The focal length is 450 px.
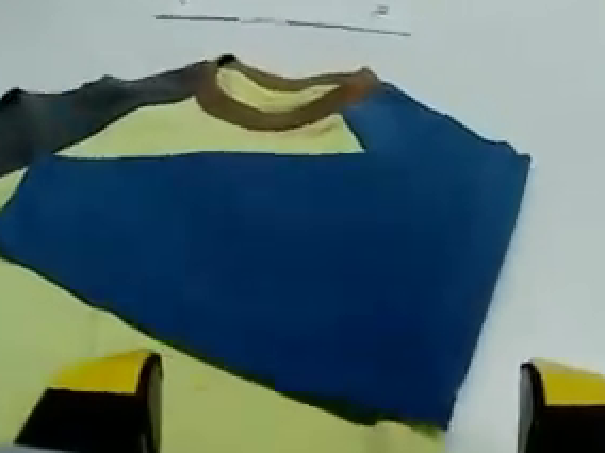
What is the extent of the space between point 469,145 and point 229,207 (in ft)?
0.437

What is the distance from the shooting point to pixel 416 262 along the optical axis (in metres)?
0.188

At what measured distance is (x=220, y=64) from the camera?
13.01 inches

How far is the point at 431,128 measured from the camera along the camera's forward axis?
245 millimetres

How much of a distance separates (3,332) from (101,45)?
339mm

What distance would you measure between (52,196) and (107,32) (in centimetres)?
28.1

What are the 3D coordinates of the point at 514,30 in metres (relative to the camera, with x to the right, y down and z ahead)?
(0.173, -0.155, 0.310)

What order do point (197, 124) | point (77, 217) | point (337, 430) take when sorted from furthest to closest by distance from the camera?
point (197, 124), point (77, 217), point (337, 430)

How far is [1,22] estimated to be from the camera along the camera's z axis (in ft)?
2.012

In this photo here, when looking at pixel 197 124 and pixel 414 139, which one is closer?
pixel 414 139

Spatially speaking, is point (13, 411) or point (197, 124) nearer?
point (13, 411)

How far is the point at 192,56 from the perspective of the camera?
0.363 metres

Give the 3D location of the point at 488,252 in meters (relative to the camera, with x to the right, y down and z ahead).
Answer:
(0.080, 0.013, 0.184)

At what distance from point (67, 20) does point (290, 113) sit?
1.477ft

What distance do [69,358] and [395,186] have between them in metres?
0.181

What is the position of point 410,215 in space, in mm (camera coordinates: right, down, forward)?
(50, -4, 205)

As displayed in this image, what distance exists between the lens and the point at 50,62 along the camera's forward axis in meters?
0.423

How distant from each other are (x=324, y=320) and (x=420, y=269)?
0.045 meters

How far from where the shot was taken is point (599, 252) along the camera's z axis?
0.582ft

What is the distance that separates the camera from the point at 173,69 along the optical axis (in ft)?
1.160

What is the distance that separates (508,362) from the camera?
0.159 metres

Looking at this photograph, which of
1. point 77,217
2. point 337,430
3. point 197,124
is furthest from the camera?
point 197,124

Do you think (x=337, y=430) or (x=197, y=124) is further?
(x=197, y=124)
